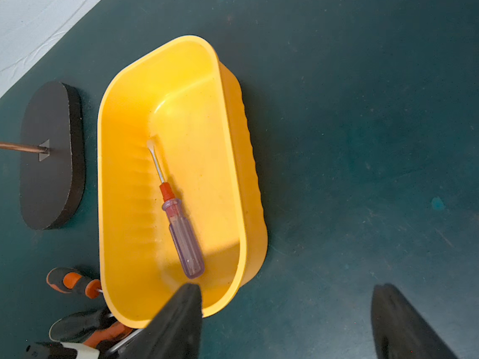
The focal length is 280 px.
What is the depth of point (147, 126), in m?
0.37
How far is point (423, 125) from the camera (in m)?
0.26
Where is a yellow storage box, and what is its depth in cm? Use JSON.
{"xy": [172, 98], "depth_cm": 37.0}
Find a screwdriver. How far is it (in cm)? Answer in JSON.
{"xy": [180, 229], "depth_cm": 31.2}
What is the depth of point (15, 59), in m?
0.51
